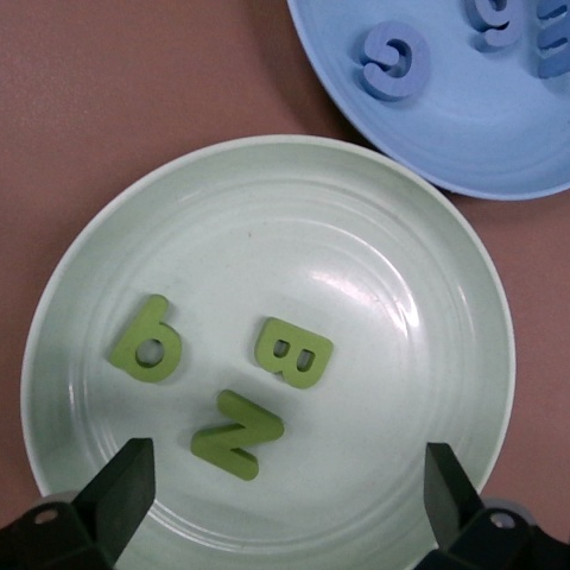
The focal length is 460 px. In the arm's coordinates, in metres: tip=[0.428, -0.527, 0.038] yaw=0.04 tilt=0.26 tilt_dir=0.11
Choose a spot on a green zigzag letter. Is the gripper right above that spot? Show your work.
Green zigzag letter: pixel (219, 445)
Where the gripper would land: (275, 432)
Gap right in the image ~ -0.024 m
Gap up in the image ~ -0.003 m
Image right, in the arm's axes = (cos(yaw), sin(yaw)) = (cos(0.04), sin(0.04)) = (0.999, 0.040)
Image up, in the arm's axes = (-sin(yaw), cos(yaw)) = (-0.040, 0.999)
Move = gap right * image right + gap up * image up = -0.024 * (0.999, 0.040) + (-0.003) * (-0.040, 0.999) = (-0.024, -0.004) m
Target = tip + move = (0.428, -0.527) + (-0.024, -0.004) = (0.404, -0.531) m
Length of the move = sqrt((-0.024)**2 + (-0.004)**2) = 0.024 m
Lined up (within 0.02 m)? 0.024 >= 0.02, so no
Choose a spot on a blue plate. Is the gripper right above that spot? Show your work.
Blue plate: pixel (488, 130)
Where the gripper would land: (275, 432)
Gap right in the image ~ 0.107 m
Gap up in the image ~ 0.133 m
Image right, in the arm's axes = (cos(yaw), sin(yaw)) = (cos(0.04), sin(0.04)) = (0.999, 0.040)
Image up, in the arm's axes = (-sin(yaw), cos(yaw)) = (-0.040, 0.999)
Move = gap right * image right + gap up * image up = 0.107 * (0.999, 0.040) + 0.133 * (-0.040, 0.999) = (0.102, 0.137) m
Target = tip + move = (0.428, -0.527) + (0.102, 0.137) = (0.530, -0.390) m
Length of the move = sqrt(0.102**2 + 0.137**2) = 0.171 m
Lined up (within 0.02 m)? 0.171 >= 0.02, so no
